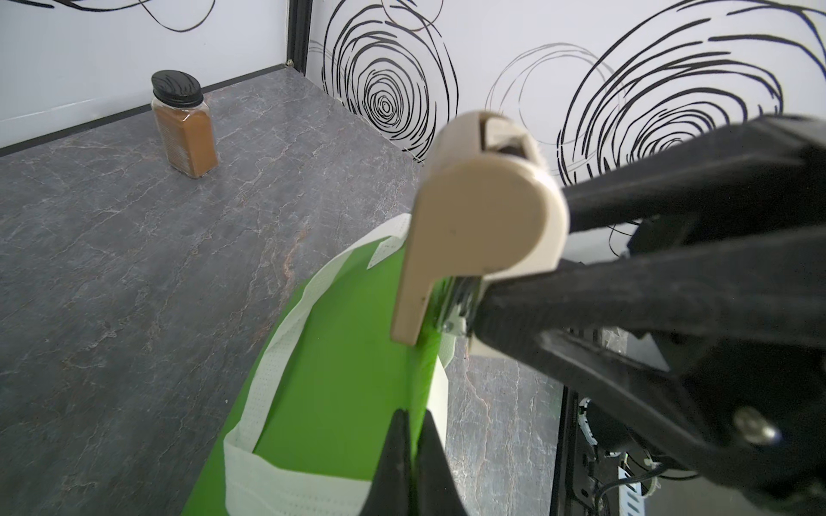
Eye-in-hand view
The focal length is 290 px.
Of the brown spice jar seen at (x=185, y=130) and the beige stapler seen at (x=483, y=215), which has the smaller depth?

The beige stapler.

